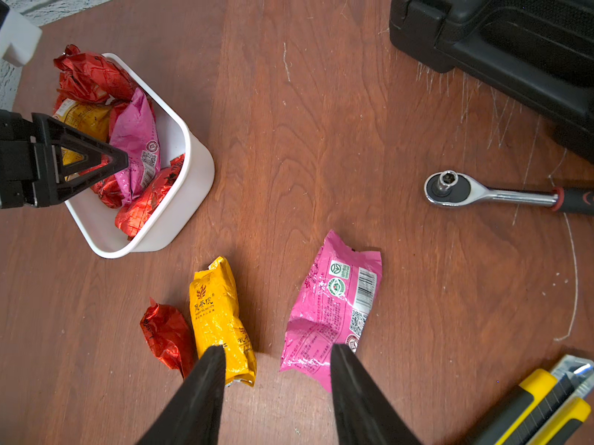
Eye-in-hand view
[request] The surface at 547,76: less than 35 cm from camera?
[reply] Yes
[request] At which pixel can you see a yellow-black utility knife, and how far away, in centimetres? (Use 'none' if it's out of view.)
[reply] 544,401, 17.8 cm
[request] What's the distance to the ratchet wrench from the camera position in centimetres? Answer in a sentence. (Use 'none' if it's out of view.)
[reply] The distance from the camera to the ratchet wrench is 20.2 cm.
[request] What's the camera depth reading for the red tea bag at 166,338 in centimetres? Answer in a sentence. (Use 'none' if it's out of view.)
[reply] The distance between the camera and the red tea bag at 166,338 comes out to 23.4 cm.
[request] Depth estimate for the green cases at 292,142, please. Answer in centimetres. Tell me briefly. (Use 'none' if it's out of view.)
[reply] none
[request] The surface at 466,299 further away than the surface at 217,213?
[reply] No
